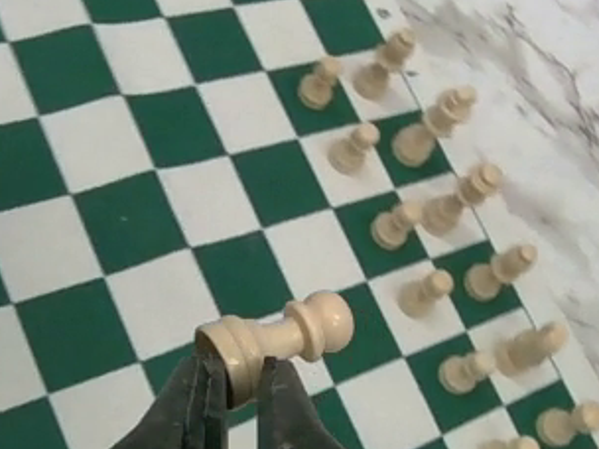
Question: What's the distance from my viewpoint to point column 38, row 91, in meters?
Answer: 0.357 m

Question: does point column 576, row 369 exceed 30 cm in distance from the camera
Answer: yes

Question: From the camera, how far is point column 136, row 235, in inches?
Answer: 13.7 in

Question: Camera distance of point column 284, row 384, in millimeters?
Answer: 125 mm

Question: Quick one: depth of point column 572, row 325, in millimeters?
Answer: 419 mm

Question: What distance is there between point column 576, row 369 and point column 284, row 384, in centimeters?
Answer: 31.6 cm

